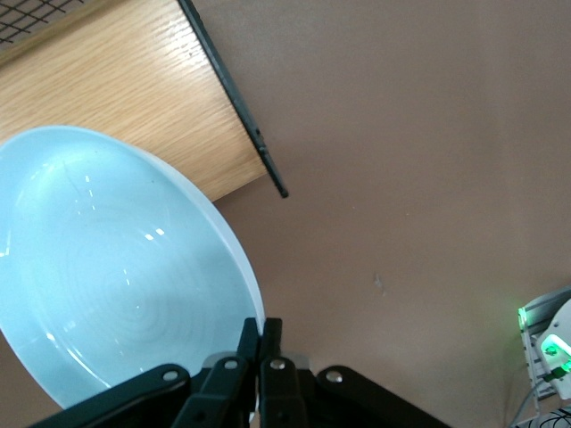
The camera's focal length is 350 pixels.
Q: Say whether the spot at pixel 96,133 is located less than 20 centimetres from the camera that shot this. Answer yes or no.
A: yes
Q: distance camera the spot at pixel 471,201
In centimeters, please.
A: Its depth is about 47.7 centimetres.
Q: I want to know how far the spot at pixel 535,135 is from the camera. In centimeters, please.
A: That's 45.6 centimetres.
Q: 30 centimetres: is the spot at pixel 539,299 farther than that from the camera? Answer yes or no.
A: yes
